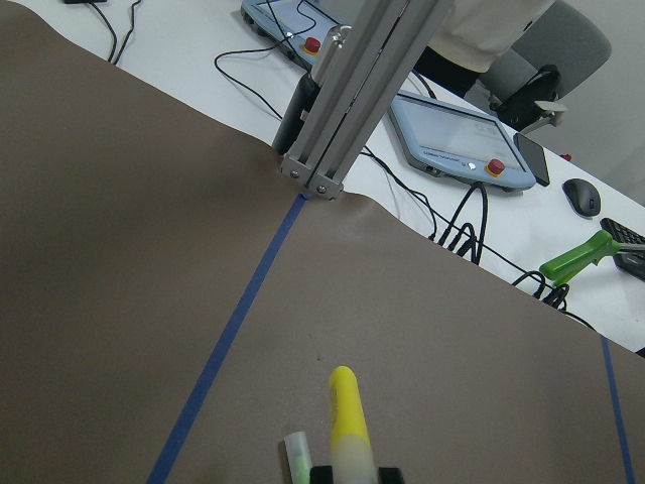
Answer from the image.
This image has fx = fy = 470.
How long would a straight line from the spot at column 429, row 402 to the spot at column 496, row 463 be?
A. 7.2 cm
B. 3.5 cm
A
Which one is more in the foreground, the spot at column 577, row 407 or the spot at column 429, row 402?
A. the spot at column 577, row 407
B. the spot at column 429, row 402
B
I want to know how far the spot at column 224, row 160 is from the camera.
A. 73.3 cm
B. 48.0 cm
B
How far back from the spot at column 42, row 285 is the spot at column 27, row 111 along the optical axis?
A. 9.0 cm
B. 13.7 cm
C. 21.1 cm
A
Estimate the distance that separates the spot at column 577, row 407 and the spot at column 27, row 111.
A. 149.9 cm
B. 59.6 cm
C. 37.6 cm
D. 94.5 cm
B
Q: distance between the spot at column 211, row 220 and the spot at column 224, row 160?
A. 8.4 cm
B. 3.9 cm
A
